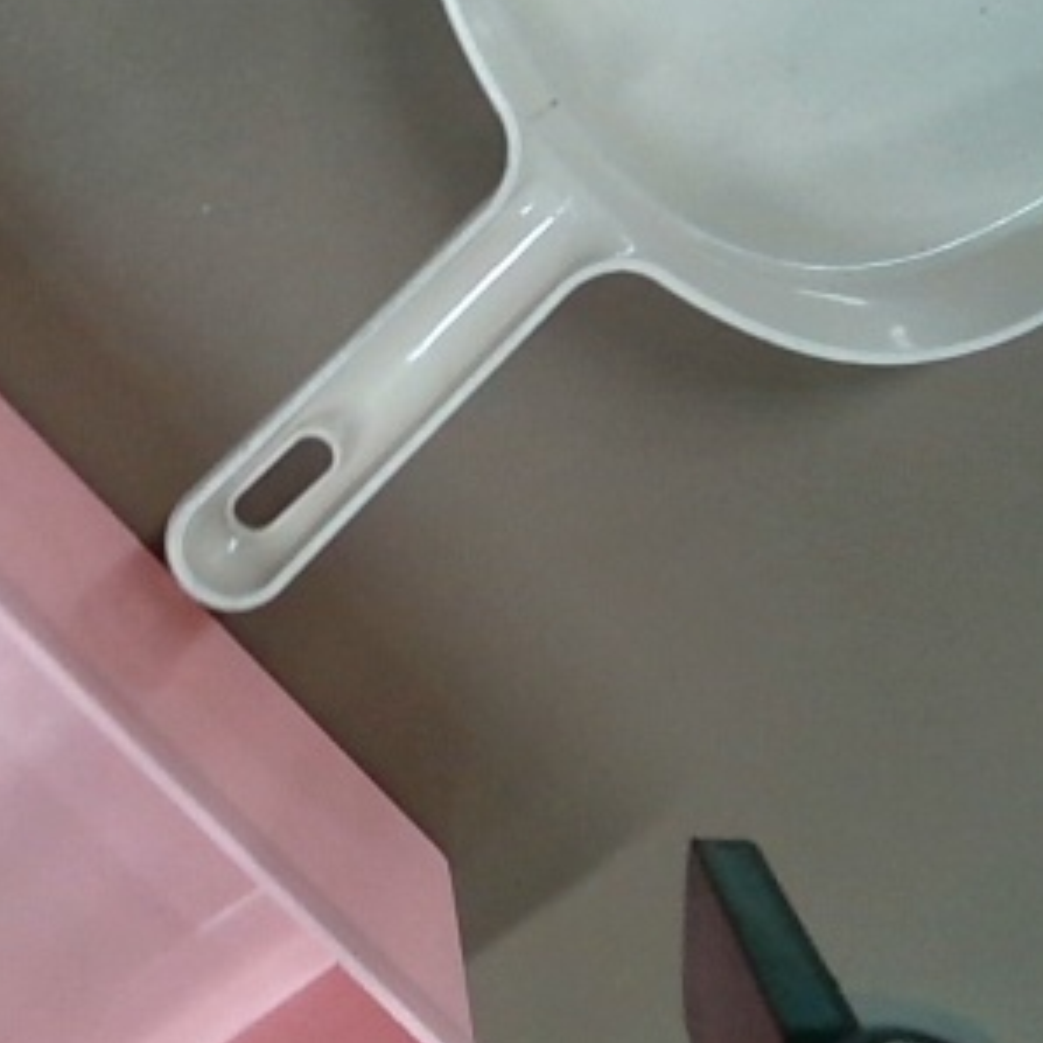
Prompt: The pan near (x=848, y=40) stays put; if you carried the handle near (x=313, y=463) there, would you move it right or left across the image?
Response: right

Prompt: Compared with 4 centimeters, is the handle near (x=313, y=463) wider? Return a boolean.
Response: false

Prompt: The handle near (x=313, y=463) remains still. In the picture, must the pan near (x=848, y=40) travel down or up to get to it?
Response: down

